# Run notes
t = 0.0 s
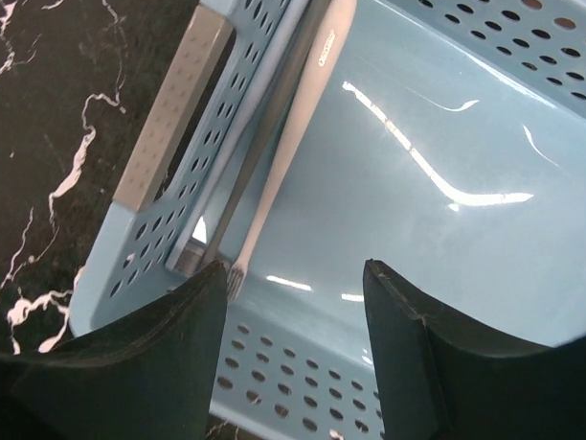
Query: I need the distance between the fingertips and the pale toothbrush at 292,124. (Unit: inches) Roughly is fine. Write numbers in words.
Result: Four inches
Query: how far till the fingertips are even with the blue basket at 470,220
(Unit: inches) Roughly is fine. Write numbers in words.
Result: Three inches
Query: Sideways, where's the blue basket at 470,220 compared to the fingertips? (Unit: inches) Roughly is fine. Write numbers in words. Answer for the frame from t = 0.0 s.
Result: Four inches to the right
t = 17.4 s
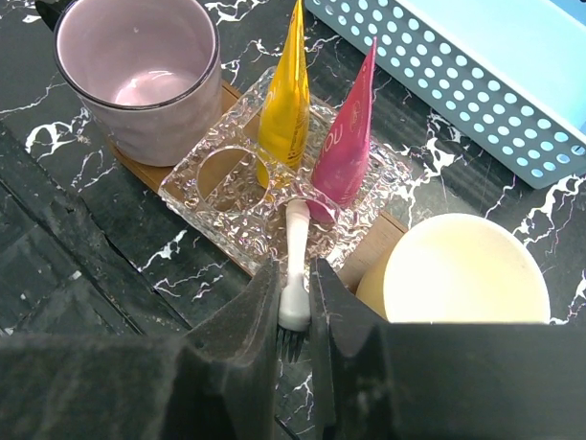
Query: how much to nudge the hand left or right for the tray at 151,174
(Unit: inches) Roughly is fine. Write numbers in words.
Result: Four inches to the left
